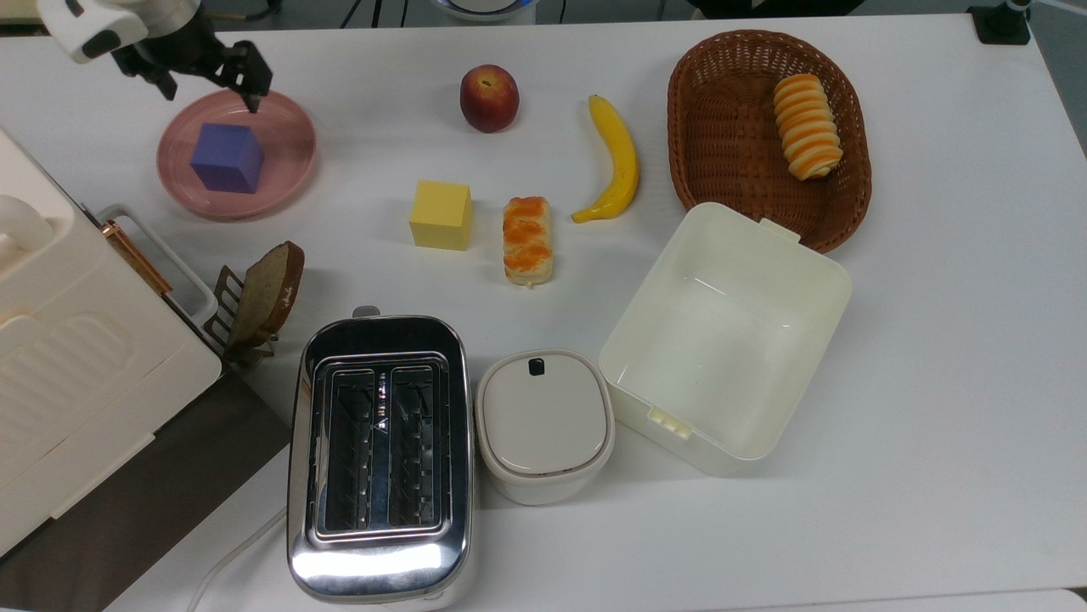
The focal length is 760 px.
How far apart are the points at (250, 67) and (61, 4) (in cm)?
16.3
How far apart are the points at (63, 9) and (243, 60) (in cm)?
15.3
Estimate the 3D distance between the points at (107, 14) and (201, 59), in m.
0.121
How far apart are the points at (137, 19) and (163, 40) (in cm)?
4.3
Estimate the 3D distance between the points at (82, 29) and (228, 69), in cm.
16.3
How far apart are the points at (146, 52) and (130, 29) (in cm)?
5.8
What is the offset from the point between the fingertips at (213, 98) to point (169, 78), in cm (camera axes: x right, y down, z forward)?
-3.9, -1.6, -1.9
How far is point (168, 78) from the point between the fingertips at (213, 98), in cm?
4.7
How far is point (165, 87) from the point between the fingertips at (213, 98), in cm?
4.8
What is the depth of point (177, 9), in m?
0.648
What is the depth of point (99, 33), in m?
0.630
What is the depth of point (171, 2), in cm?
63.8
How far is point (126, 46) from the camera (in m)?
0.747
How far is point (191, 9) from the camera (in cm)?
66.5
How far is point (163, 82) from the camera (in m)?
0.807
